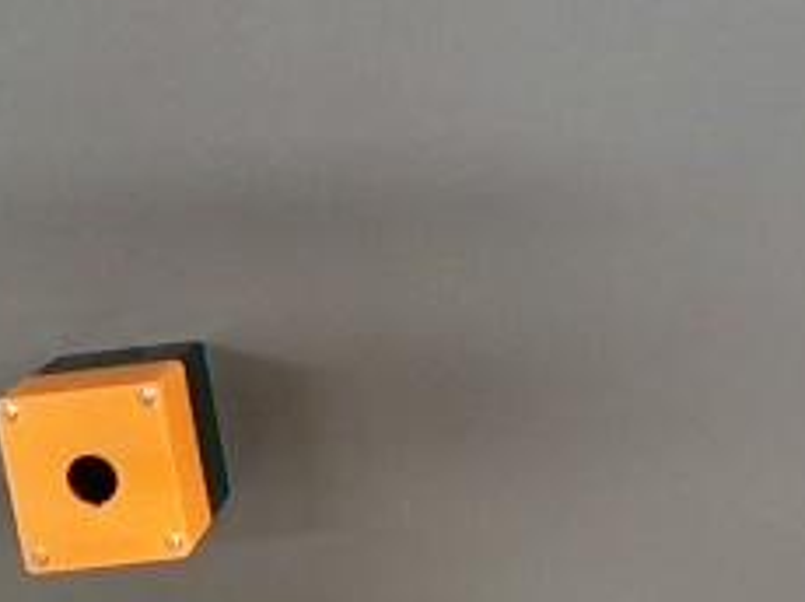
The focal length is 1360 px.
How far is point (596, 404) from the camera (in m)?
0.622
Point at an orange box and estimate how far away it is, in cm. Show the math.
Location: (113, 463)
Opposite edges: (94, 356), (129, 563)
Size in the image = √((129 − 94)² + (563 − 356)²) = 210 px
Actual size ≈ 9.0 cm
Distance = focal length × actual size / size in the image = 1360 × 9.0 / 210 = 58.3 cm
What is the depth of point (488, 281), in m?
0.613
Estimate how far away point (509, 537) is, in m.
0.633
